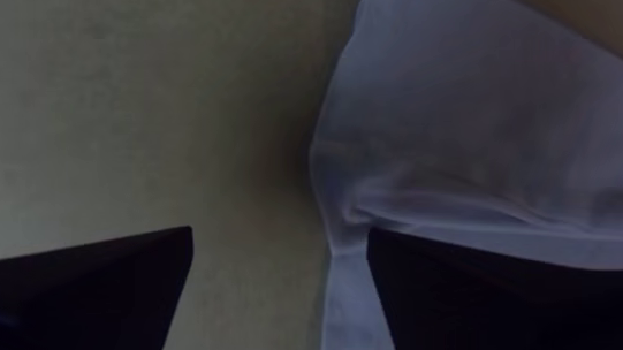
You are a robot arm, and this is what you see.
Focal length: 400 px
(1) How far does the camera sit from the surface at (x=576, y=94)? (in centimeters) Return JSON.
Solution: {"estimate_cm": 17.9}
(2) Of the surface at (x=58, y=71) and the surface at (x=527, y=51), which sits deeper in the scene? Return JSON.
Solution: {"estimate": "surface at (x=527, y=51)"}
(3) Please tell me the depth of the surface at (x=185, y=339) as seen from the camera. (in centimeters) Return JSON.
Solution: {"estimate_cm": 13.7}
